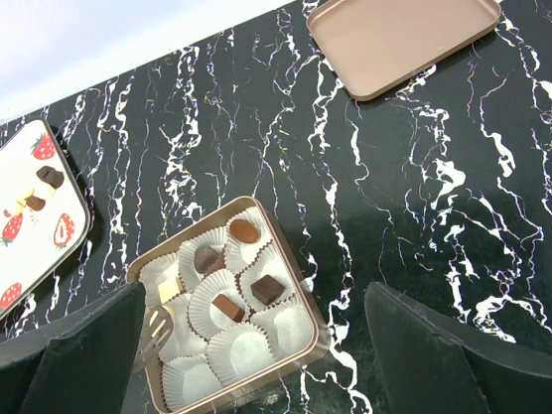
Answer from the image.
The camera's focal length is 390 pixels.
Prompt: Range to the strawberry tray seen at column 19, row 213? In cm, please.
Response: 67.5 centimetres

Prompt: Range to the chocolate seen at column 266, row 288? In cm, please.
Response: 42.4 centimetres

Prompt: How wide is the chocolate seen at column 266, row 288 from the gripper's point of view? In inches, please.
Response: 1.1 inches

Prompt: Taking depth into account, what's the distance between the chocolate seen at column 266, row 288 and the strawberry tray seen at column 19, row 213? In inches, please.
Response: 19.9 inches

